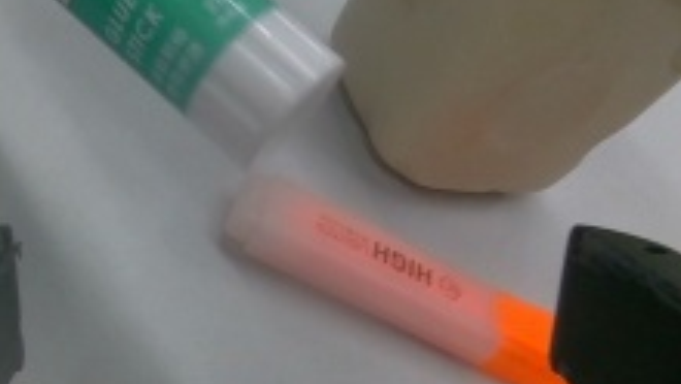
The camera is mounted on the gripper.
farther target (the highlighter at pixel <407, 277>, point <131, 10>): The highlighter at pixel <407, 277>.
estimated depth of the cup at pixel <546, 17>: 18.2 cm.
d(point <26, 35>, the highlighter at pixel <407, 277>): 13.4 cm.
viewer distance to point <379, 258>: 18.7 cm.
est. distance point <131, 10> to point <484, 292>: 13.4 cm.
